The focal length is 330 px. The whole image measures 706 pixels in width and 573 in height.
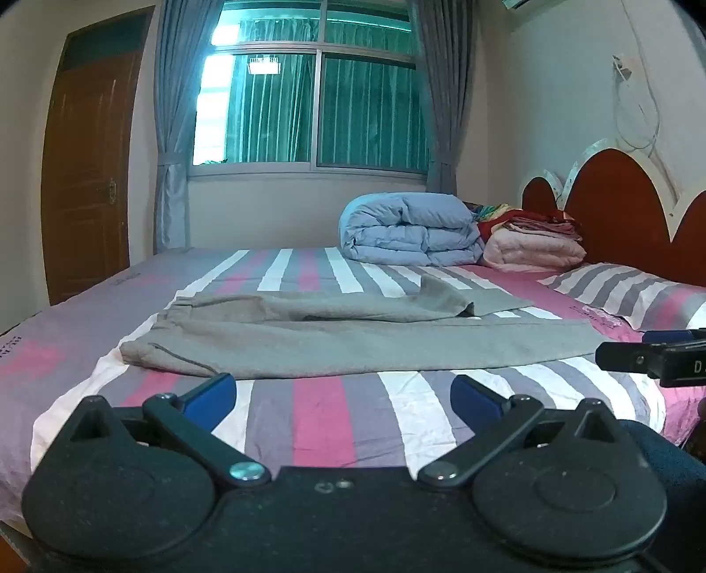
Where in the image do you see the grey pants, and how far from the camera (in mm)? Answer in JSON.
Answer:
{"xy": [353, 340], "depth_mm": 485}

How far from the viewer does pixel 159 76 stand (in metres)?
1.320

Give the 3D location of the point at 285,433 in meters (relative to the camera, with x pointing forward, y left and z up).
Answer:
(0.280, 0.056, -0.124)

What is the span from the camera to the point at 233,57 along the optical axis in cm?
156.2

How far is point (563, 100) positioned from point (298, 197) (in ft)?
5.201

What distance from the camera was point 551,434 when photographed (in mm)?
78

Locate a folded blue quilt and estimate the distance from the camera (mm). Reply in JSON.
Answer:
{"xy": [406, 229], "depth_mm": 1136}

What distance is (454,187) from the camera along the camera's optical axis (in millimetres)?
1905

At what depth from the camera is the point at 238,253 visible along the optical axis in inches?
50.56

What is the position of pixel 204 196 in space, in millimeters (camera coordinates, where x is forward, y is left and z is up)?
(1710, 822, 593)

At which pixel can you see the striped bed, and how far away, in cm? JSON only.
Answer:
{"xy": [318, 423], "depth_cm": 29.8}

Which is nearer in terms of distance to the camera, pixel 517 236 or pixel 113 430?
pixel 113 430

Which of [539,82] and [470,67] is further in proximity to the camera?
[470,67]

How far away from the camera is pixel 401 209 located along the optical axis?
1107 mm

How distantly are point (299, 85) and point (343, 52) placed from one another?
1.216 feet

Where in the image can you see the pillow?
(640, 295)

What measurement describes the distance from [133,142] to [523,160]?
2320 mm

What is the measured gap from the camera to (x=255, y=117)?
67.94 inches

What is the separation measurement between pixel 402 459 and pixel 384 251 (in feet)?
3.027

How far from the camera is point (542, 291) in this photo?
2.808ft

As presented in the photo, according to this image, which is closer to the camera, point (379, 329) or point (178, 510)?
point (178, 510)
